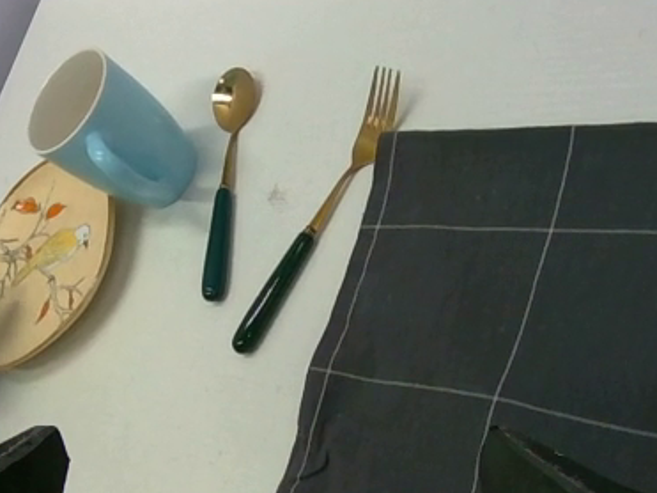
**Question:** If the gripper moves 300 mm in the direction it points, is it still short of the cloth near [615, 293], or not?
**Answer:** no

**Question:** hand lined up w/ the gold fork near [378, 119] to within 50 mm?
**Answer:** no

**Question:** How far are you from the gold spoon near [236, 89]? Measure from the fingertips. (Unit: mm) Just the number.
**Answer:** 404

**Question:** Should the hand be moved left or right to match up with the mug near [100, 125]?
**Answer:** left

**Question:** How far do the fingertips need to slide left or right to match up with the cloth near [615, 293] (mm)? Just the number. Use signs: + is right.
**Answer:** 151

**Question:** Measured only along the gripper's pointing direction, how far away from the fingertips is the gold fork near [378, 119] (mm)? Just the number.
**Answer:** 299

